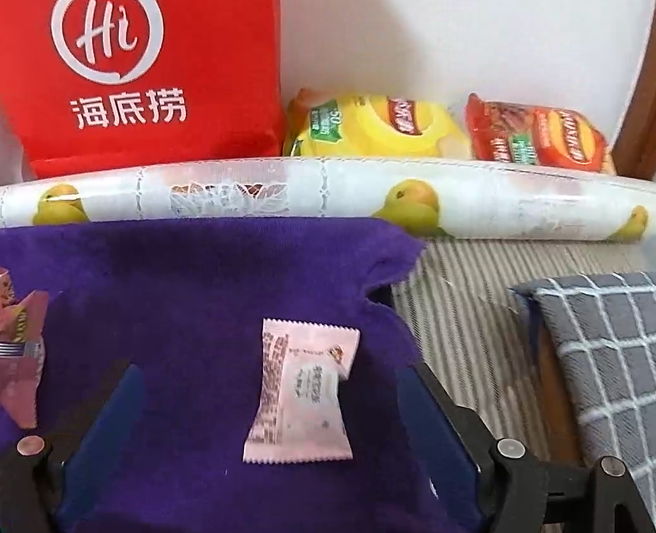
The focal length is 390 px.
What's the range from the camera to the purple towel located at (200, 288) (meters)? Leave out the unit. 0.248
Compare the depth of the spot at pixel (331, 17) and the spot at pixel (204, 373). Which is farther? spot at pixel (331, 17)
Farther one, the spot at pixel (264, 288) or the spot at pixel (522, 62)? spot at pixel (522, 62)
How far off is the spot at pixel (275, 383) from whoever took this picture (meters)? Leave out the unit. 0.197
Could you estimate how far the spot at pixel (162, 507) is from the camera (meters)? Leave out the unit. 0.158
